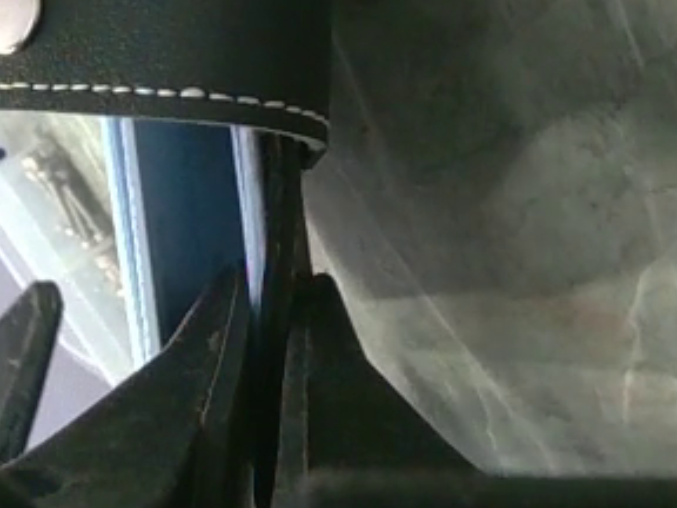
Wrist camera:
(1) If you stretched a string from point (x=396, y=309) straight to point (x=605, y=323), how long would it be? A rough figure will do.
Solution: 87 mm.
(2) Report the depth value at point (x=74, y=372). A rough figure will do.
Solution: 826 mm.
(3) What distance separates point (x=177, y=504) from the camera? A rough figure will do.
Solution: 65 mm.
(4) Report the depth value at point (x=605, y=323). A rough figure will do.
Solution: 175 mm.
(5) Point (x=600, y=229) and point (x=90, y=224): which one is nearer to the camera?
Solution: Point (x=600, y=229).
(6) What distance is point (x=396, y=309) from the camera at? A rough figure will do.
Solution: 256 mm.
